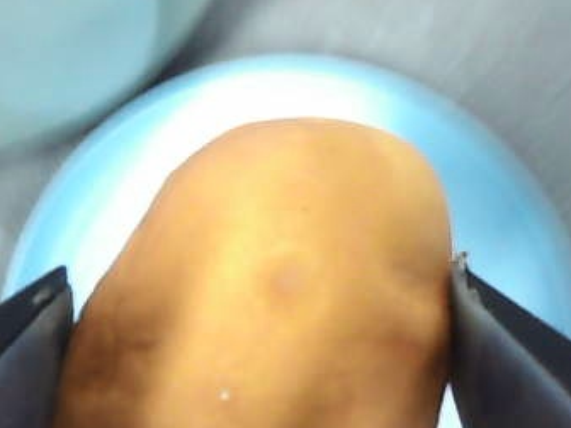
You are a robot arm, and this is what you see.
Query: What is the depth value of the point at (430, 316)?
Result: 11.8 centimetres.
Query: What is the distance between the camera and the potato at (260, 323)?
Result: 10.1 centimetres.
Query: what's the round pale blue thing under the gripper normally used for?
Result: it looks like a plate or bowl, which is normally used for holding or serving food.
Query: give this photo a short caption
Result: a gripper closes in on a lumpy orange-brown object over a pale blue dish.
Query: Which would the camera see as farther away: the plate at (514, 230) or the point at (126, 41)?
Result: The plate at (514, 230).
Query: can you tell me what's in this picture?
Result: a blurry close-up of a rounded orange-brown object, maybe a potato or sweet potato, between two dark gripper fingers above a light blue dish, with part of another pale round item at the top left on a grey surface.
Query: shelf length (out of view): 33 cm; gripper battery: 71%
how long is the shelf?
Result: the shelf is 33 cm long.
